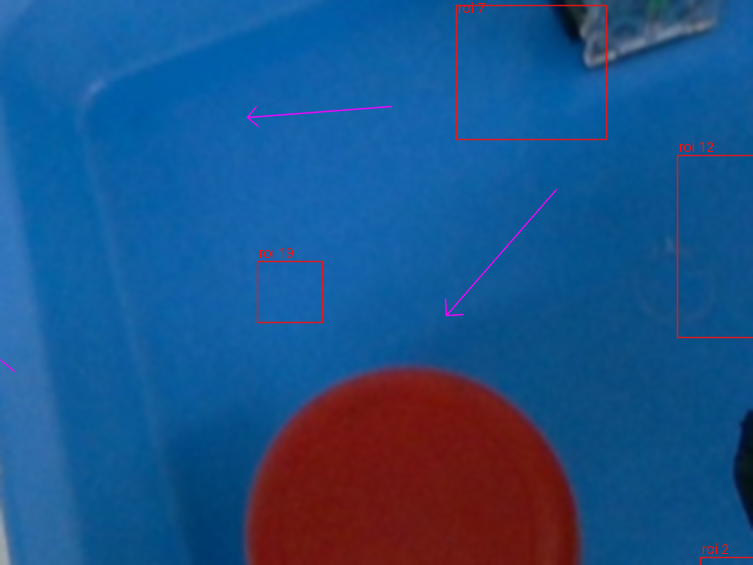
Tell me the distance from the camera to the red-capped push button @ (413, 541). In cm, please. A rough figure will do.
Roughly 10cm from the viewpoint.
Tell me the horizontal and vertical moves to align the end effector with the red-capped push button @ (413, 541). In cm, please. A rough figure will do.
Shift it 1cm to the right and 1cm down.
